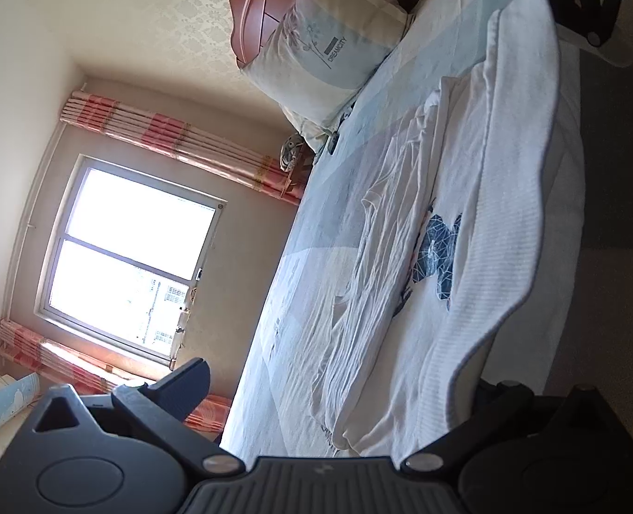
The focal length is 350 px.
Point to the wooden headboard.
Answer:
[257, 17]

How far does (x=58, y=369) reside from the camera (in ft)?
6.982

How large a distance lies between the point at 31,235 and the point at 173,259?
137.0 cm

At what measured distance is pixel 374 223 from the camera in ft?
1.432

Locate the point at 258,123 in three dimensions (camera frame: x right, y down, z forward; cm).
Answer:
(-45.4, -103.9, 254.2)

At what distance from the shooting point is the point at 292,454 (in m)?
0.444

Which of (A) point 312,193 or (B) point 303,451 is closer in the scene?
(B) point 303,451

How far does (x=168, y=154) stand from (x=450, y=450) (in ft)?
8.771

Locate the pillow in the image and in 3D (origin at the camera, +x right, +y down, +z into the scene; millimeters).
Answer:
(327, 55), at (29, -565, 852)

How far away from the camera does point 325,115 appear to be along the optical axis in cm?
117.9

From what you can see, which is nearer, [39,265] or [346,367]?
[346,367]

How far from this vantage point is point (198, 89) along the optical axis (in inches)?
87.97

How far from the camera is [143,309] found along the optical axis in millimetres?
2530

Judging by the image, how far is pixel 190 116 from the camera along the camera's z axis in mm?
2442

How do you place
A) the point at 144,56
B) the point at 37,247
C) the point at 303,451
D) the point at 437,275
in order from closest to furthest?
the point at 437,275, the point at 303,451, the point at 144,56, the point at 37,247

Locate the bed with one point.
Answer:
(299, 292)

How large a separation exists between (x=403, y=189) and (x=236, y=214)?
230.0 centimetres

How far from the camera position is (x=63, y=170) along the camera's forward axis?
227.3cm

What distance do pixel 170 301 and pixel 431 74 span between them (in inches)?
101.32

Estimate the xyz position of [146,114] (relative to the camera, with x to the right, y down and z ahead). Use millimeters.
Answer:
(-1316, -1124, 2307)
